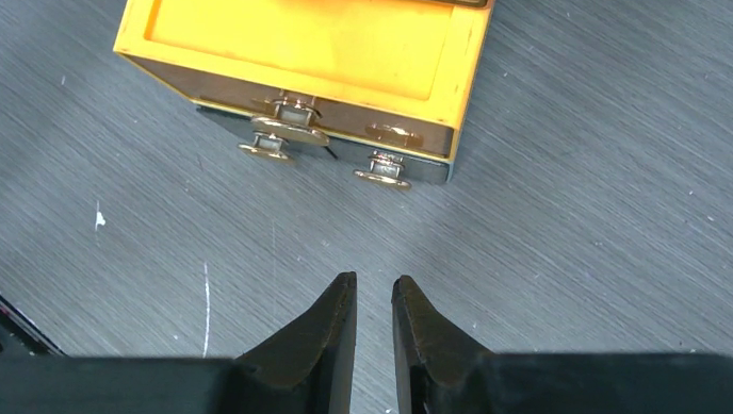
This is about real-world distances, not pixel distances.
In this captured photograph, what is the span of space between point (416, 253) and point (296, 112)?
0.15 metres

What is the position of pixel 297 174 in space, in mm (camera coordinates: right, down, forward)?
(-51, -25, 352)

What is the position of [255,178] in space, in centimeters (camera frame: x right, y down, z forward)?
(-8.4, -2.2, 35.7)

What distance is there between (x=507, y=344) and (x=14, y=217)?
0.40 m

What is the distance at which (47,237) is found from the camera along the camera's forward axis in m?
0.38

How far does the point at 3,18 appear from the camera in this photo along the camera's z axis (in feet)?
1.33

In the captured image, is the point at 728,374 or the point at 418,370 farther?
the point at 418,370

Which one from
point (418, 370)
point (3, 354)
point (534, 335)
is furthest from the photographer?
point (3, 354)

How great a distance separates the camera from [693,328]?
29.9 centimetres

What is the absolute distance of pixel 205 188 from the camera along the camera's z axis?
14.23 inches

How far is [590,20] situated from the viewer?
33.3 centimetres

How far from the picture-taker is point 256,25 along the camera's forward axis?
0.21m

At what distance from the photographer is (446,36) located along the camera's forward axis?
0.19 metres

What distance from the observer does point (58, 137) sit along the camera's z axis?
0.39 m

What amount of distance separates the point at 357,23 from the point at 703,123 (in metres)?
0.27

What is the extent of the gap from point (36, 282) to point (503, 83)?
0.40 metres

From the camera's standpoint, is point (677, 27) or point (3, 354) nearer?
point (677, 27)

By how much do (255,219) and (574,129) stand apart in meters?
0.24

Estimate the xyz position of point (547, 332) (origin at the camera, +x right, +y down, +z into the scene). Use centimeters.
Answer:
(12.6, 8.7, 31.2)

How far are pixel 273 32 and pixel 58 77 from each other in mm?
284

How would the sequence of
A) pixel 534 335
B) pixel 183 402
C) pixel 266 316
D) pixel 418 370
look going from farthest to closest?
pixel 266 316, pixel 534 335, pixel 418 370, pixel 183 402

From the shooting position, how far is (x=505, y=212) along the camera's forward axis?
1.070 ft

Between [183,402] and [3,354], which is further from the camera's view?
[3,354]
